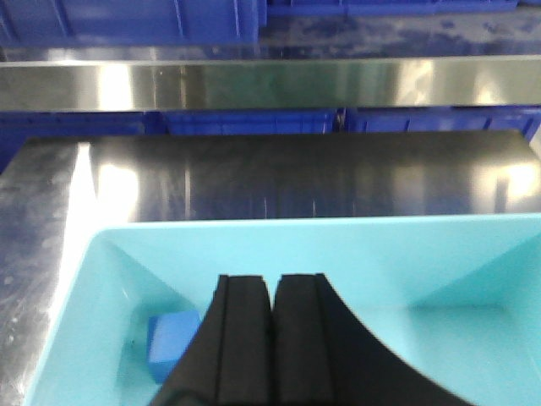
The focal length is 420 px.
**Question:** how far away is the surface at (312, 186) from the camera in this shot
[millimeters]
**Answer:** About 452 millimeters.

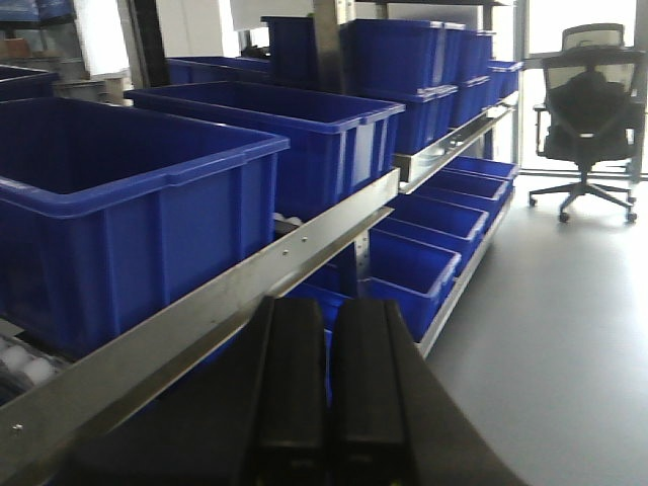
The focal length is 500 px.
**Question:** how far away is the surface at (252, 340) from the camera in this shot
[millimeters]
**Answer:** About 97 millimeters.

